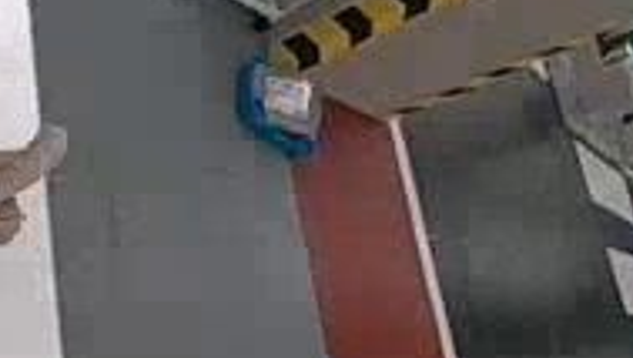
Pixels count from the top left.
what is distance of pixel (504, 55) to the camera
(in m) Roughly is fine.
About 2.62 meters
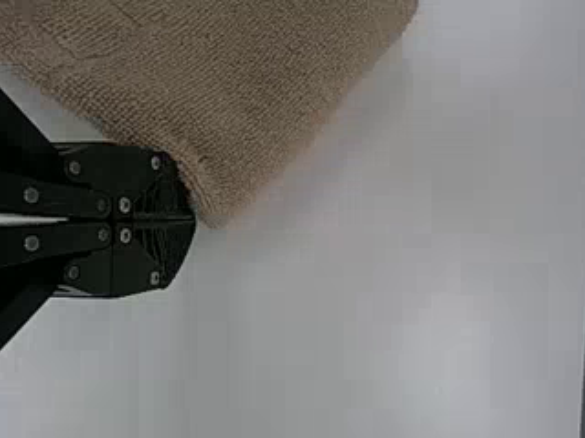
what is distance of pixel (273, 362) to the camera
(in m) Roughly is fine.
About 0.23 meters
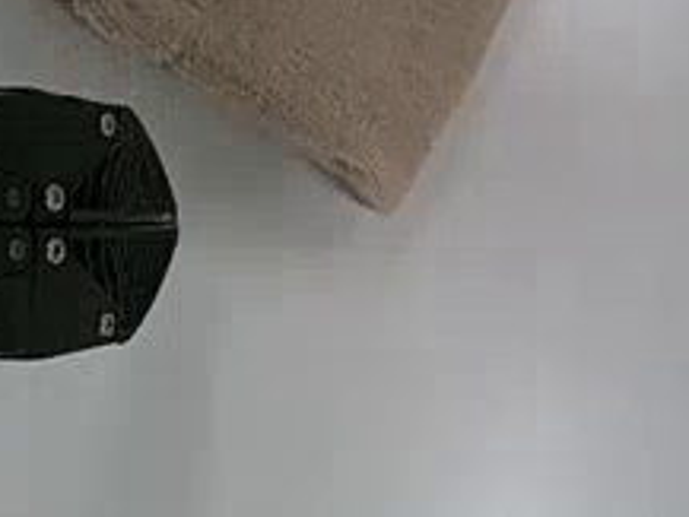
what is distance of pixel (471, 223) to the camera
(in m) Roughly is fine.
About 0.29 meters
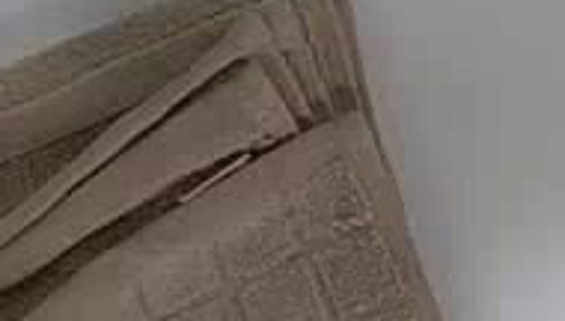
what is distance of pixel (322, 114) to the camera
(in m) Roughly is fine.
About 0.24 meters
